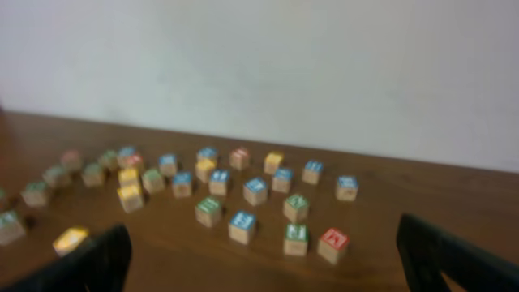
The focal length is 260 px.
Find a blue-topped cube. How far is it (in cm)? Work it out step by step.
Location: (244, 219)
Edge pixels: (234, 216), (253, 224)
Size in the image = √((253 − 234)² + (224 − 216)²) = 21 px
Physical size ≈ 3.3 cm
Depth = focal length × physical size ÷ size in the image = 260 × 3.3 ÷ 21 = 40.9 cm
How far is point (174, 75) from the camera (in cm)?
64.8
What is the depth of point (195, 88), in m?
0.650
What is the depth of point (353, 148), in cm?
62.1
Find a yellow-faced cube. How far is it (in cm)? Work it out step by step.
Location: (274, 157)
Edge pixels: (267, 173), (277, 153)
Size in the image = √((277 − 267)² + (173 − 153)²) = 22 px
Physical size ≈ 4.8 cm
Depth = focal length × physical size ÷ size in the image = 260 × 4.8 ÷ 22 = 56.7 cm
